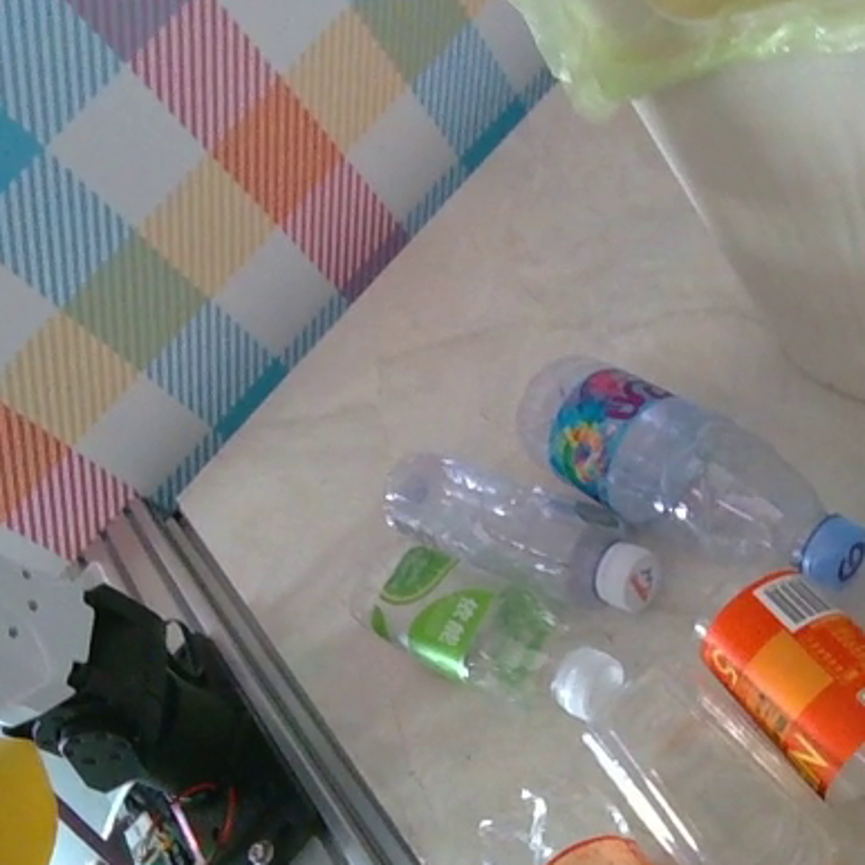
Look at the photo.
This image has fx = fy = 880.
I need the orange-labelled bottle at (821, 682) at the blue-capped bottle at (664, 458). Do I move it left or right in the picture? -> Left
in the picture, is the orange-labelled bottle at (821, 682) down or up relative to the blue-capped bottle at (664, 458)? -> Down
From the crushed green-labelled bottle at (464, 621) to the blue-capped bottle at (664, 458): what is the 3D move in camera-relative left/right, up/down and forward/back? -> Right: 9.8 centimeters, up: 8.3 centimeters, back: 1.3 centimeters
